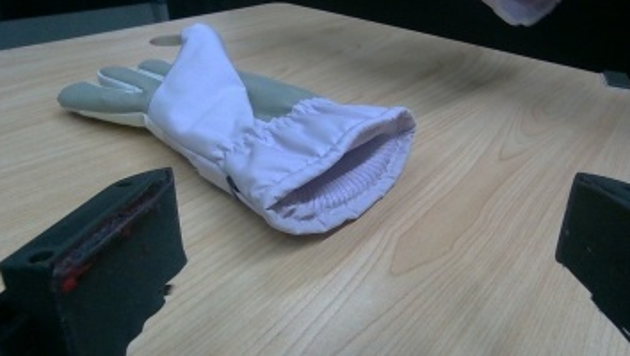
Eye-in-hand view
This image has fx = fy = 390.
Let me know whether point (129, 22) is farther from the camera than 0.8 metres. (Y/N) Y
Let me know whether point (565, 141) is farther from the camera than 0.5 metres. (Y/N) N
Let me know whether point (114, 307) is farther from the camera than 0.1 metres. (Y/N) N
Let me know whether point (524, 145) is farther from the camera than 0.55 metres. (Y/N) N
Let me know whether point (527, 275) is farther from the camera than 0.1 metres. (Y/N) Y
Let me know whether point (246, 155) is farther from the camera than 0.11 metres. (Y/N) Y
